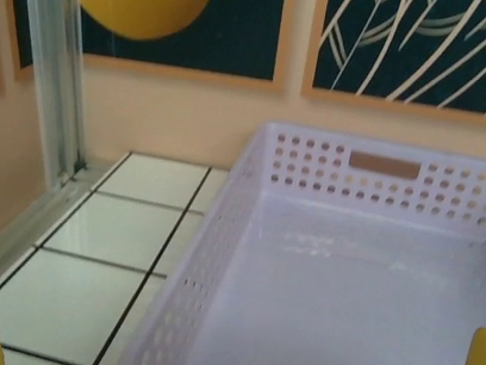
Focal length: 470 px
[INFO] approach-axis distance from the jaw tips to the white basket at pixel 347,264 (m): 0.27
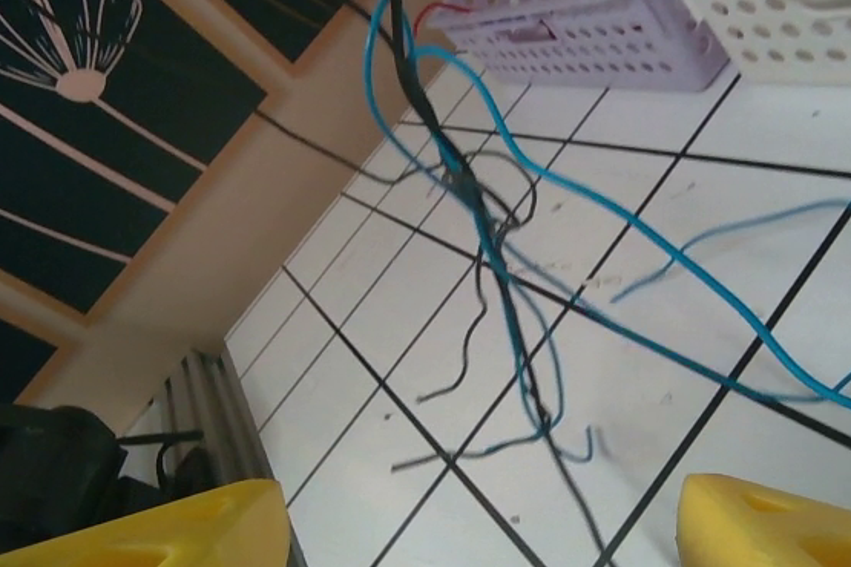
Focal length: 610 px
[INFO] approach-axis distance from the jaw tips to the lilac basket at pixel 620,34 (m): 0.29
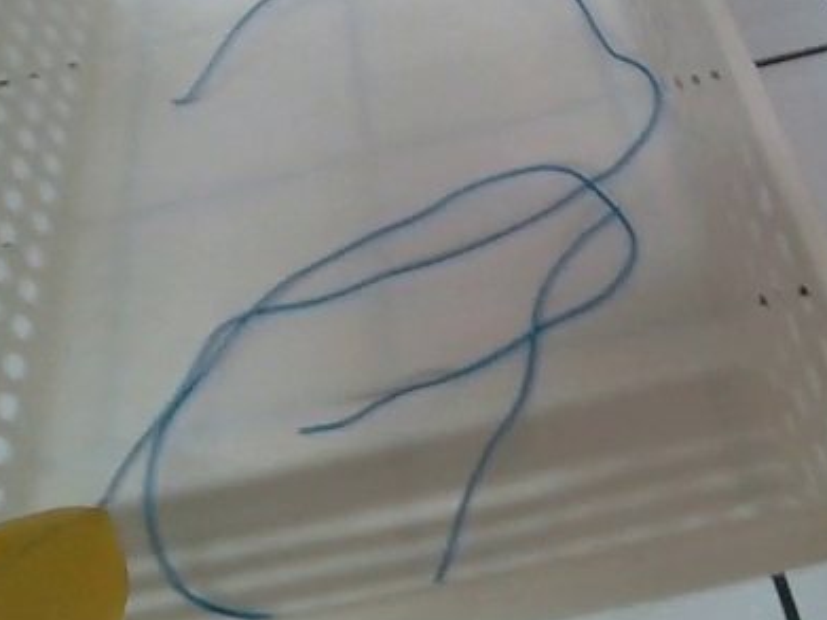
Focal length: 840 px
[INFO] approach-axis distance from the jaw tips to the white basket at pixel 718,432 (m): 0.13
